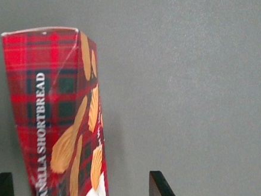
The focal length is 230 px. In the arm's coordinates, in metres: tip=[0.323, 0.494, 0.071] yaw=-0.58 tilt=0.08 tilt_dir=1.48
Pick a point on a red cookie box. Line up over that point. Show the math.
Red cookie box: pixel (64, 150)
Spot straight below the gripper: (79, 173)
Error right in the image: about -0.003 m
Error up in the image: about 0.029 m
Image right, in the arm's axes = (cos(yaw), sin(yaw)) = (cos(-0.58), sin(-0.58)) = (0.836, -0.548)
Image up, in the arm's axes = (-sin(yaw), cos(yaw)) = (0.548, 0.836)
Move = error right * image right + error up * image up = -0.003 * (0.836, -0.548) + 0.029 * (0.548, 0.836) = (0.013, 0.026) m
Target = tip + move = (0.323, 0.494) + (0.013, 0.026) = (0.336, 0.520) m
Length of the move = sqrt(0.013^2 + 0.026^2) = 0.029 m
Lined up before the move (within 0.02 m)? 0.029 >= 0.02, so no
